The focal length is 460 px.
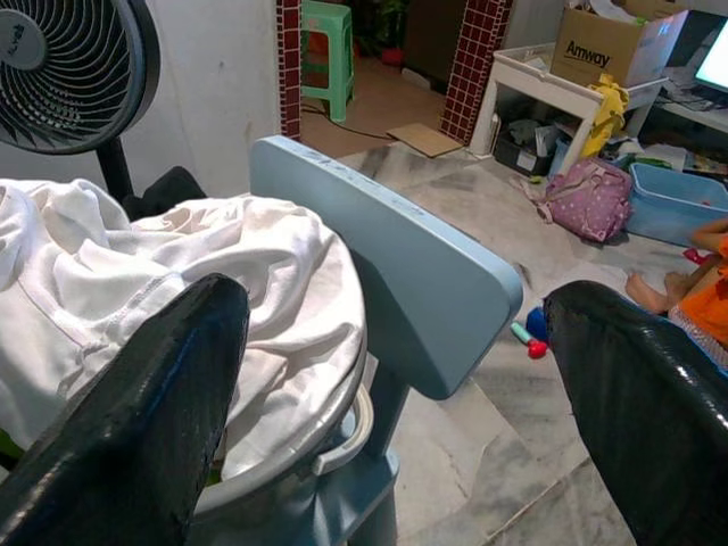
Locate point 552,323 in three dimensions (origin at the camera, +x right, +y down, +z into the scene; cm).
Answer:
(4.1, 1.2, 10.1)

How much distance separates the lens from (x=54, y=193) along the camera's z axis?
382 millimetres

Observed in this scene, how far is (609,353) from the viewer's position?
7.8cm

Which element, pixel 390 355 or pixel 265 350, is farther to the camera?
pixel 390 355

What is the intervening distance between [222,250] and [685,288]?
144.0 cm

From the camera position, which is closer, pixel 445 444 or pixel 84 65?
pixel 84 65

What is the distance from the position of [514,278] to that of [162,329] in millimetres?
379

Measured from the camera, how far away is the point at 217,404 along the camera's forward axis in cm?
8.5

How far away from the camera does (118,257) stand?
0.37 metres

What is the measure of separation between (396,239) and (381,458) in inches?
14.31

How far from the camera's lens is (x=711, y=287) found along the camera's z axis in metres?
1.15

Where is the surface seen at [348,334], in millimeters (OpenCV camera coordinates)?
(-13, 57, 386)

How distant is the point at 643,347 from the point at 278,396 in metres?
0.30

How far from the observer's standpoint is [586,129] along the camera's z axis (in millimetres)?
1607

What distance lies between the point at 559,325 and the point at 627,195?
66.69 inches

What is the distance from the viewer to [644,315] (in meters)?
0.08

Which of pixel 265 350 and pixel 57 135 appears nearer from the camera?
pixel 265 350

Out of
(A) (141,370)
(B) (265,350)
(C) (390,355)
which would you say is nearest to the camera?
(A) (141,370)

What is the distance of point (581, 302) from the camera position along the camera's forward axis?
0.09 metres

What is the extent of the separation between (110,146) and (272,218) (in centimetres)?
50.0

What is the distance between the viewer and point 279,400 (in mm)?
341

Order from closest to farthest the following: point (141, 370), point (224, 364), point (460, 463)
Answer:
point (141, 370) → point (224, 364) → point (460, 463)

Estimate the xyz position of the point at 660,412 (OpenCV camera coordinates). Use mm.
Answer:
(43, 21, 66)
